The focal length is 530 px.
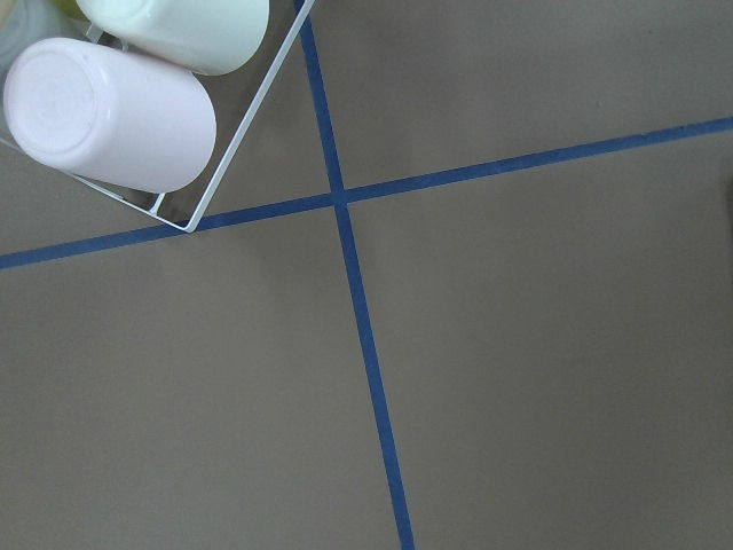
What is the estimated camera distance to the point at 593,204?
1.311 feet

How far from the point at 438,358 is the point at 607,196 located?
176 millimetres

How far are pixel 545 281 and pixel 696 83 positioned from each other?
193mm

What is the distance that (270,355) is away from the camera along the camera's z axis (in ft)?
1.279

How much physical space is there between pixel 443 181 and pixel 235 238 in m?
0.161

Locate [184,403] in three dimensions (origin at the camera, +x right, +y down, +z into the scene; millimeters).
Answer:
(-132, 91, 387)

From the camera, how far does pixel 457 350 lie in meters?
0.392

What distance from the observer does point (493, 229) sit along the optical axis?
39.7 cm

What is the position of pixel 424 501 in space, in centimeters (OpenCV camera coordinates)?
(4.2, 16.2, 38.6)

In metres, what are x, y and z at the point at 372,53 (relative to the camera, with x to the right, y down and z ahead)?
(0.004, -0.170, 0.402)

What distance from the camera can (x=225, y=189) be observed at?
396mm

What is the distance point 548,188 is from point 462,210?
6.7 centimetres

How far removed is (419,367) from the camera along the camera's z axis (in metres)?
0.391

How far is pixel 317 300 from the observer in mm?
393

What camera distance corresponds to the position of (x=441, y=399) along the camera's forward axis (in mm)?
390

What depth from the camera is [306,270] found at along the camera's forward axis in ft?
1.291

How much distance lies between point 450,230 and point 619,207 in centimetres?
12.8

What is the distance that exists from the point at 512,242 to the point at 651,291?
0.110 meters
